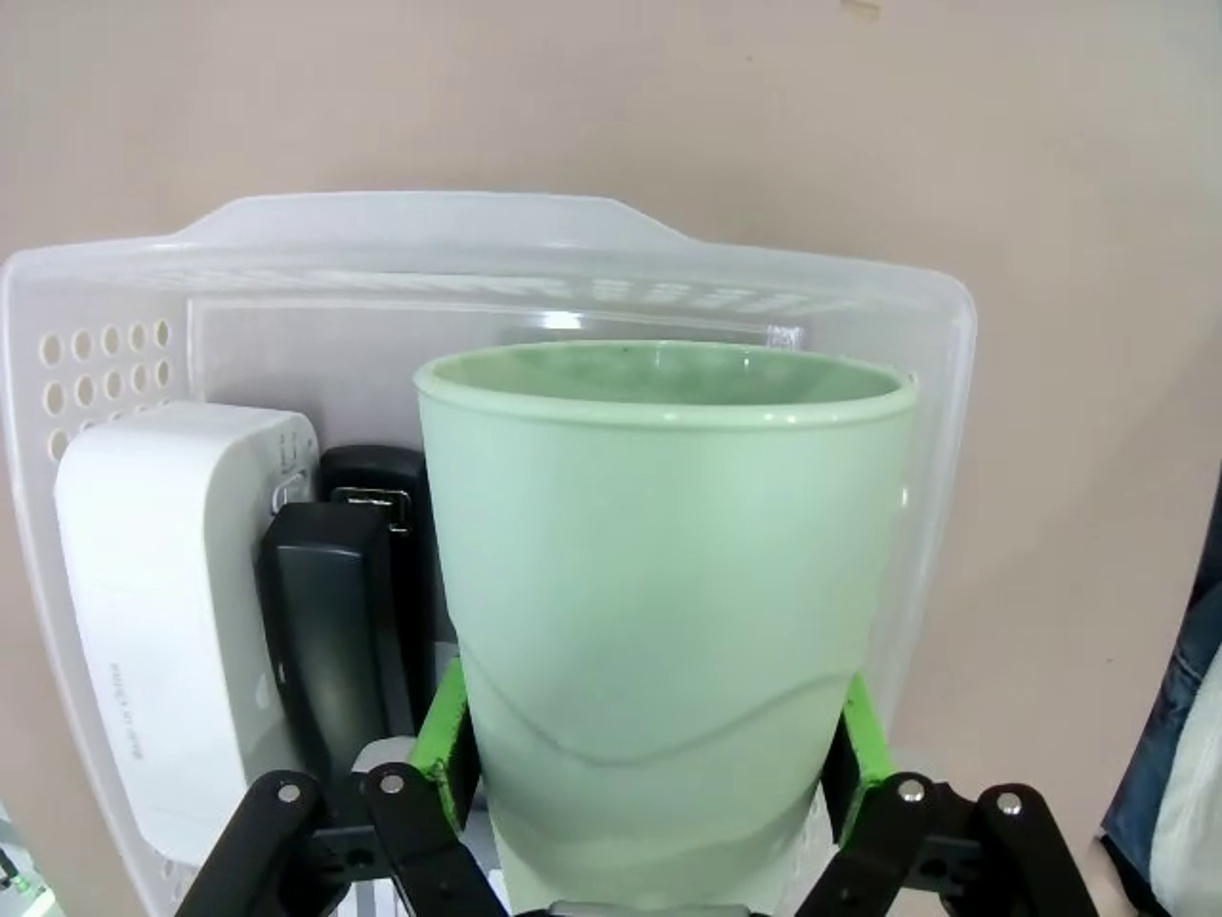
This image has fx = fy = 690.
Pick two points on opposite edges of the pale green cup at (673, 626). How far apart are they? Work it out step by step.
Actual span ≈ 5.9 cm
Opposite edges: (455, 626), (867, 626)
Span in the image = 867 - 455 = 412 px
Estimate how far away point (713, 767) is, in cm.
8.9
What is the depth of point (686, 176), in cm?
18.3
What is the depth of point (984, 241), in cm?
18.8
